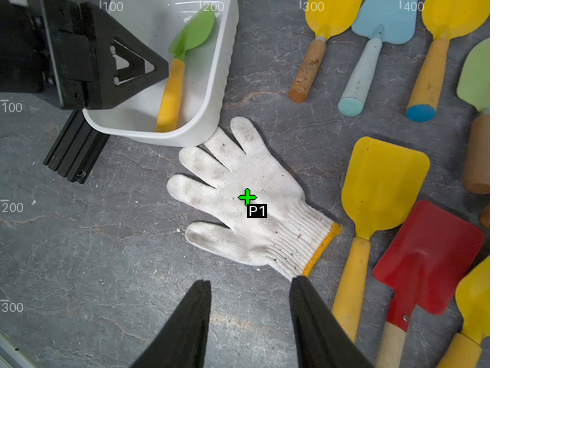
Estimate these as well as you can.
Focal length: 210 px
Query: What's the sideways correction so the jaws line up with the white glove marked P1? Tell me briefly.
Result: Probably 0.005 m to the left.
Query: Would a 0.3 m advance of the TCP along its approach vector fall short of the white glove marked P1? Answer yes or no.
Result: no
